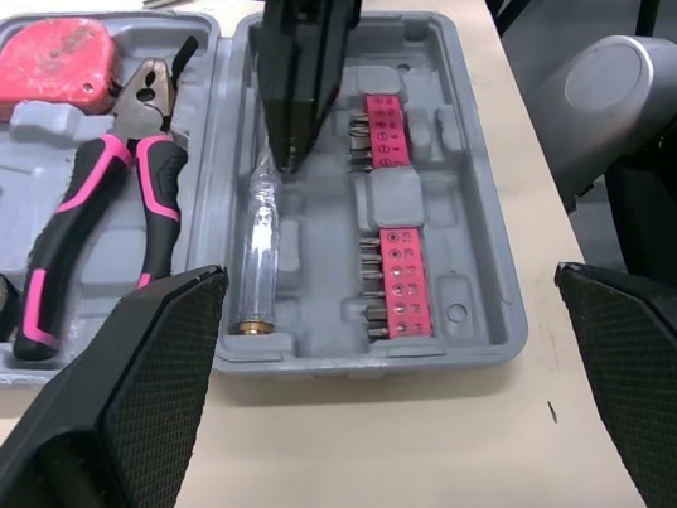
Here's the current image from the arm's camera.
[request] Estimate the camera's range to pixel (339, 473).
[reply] ~174 mm.
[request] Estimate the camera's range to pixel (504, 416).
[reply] ~179 mm.
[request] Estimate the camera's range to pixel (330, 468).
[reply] ~175 mm.
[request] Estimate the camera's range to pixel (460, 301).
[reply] ~194 mm.
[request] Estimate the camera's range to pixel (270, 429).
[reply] ~180 mm.
